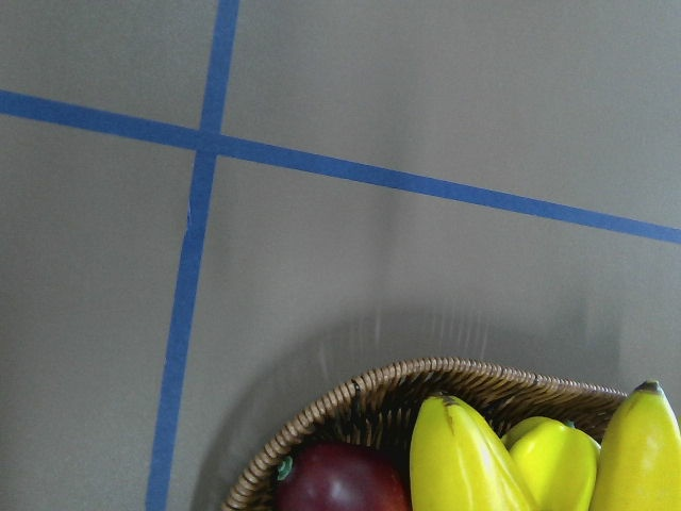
Prompt: Could you estimate how far the yellow-green fruit at pixel [552, 462] is from the camera? Use a full sentence.
Response: The distance between the lens and the yellow-green fruit at pixel [552, 462] is 25.7 cm.

Prompt: Tell me the distance from the camera to the surface at [142, 495]. Use a full sentence.
Response: The depth of the surface at [142, 495] is 24.2 cm.

Prompt: Range to the surface at [574, 487]? Use a full sentence.
Response: Seen from the camera, the surface at [574, 487] lies at a depth of 24.7 cm.

Prompt: How far back from the lens is the surface at [642, 113]? Use a full sentence.
Response: The z-distance from the camera to the surface at [642, 113] is 33.7 cm.

Prompt: Of the two, the surface at [470, 131] and the surface at [144, 267], which one is farther back? Use a full sentence.
Response: Of the surface at [470, 131] and the surface at [144, 267], the more distant from the viewpoint is the surface at [470, 131].

Prompt: the surface at [29, 323] further than 52 cm from cam
(yes/no)
Response: no

